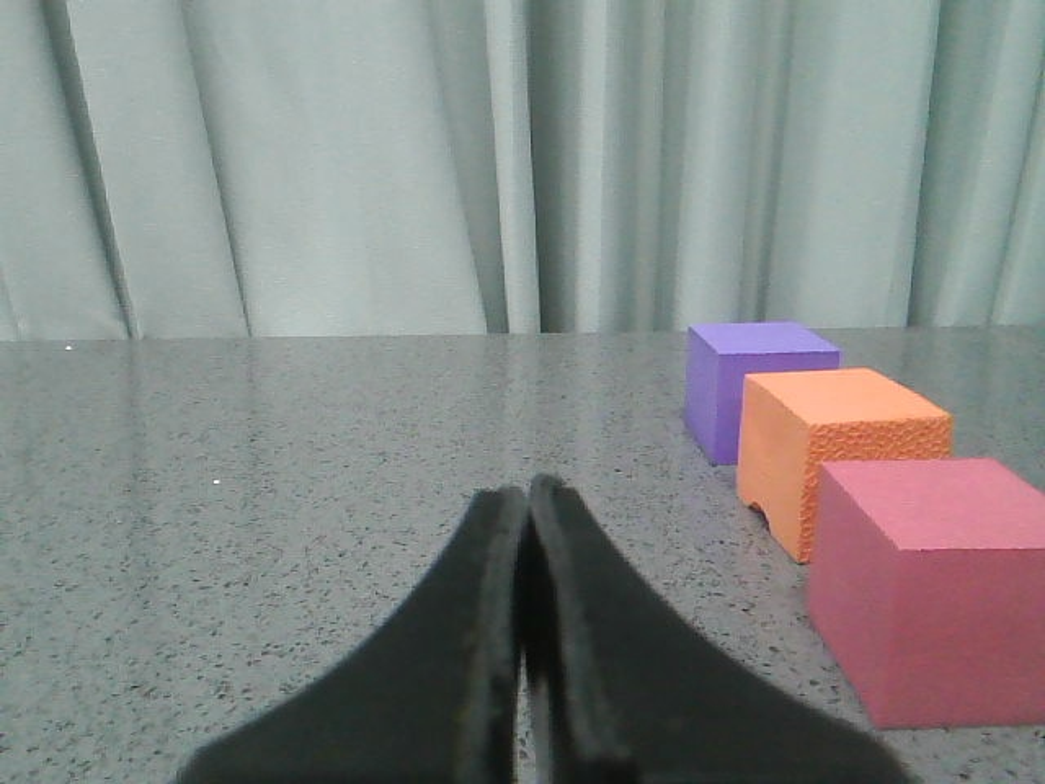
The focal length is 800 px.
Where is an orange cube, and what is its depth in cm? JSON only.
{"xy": [807, 417], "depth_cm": 31.1}
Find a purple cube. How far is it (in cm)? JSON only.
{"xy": [727, 351], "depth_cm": 39.8}
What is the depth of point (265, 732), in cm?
6.0
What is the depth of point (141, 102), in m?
0.600
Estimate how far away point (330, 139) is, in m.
0.626
